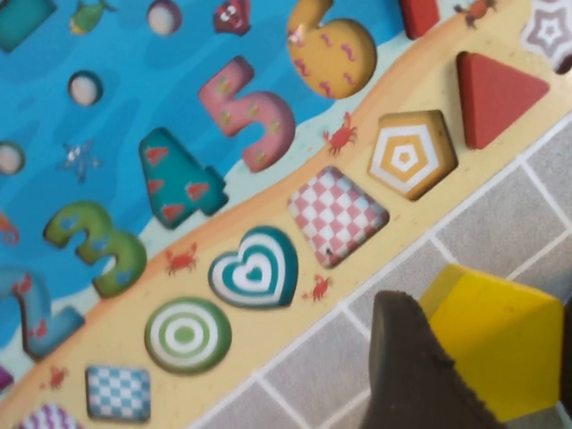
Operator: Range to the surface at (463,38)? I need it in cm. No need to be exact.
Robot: 21
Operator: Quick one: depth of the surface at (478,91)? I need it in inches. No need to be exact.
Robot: 8
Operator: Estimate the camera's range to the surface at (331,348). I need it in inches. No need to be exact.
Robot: 9
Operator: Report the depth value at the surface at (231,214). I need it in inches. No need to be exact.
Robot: 9
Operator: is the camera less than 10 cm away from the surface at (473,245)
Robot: no
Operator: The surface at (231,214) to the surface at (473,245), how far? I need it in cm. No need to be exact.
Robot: 10
